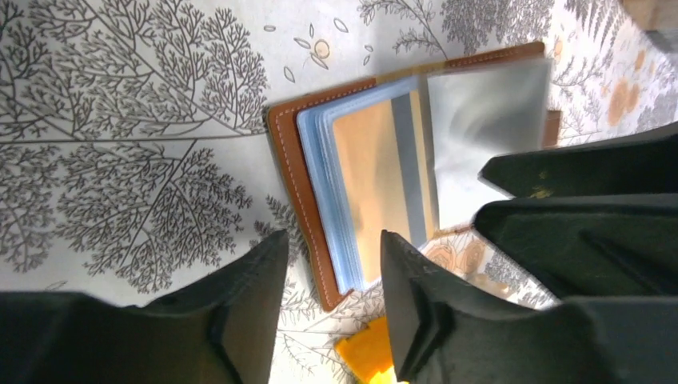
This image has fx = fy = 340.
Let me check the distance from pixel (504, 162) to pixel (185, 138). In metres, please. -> Looks like 0.146 m.
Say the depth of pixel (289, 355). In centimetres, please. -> 17.5 cm.
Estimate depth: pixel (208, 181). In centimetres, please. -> Around 13.2 cm.
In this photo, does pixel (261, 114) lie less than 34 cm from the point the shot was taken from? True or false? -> true
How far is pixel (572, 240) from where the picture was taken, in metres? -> Pixel (572, 240) sits about 0.114 m away.
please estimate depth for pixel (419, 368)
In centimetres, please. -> I'd say 8.1 cm.
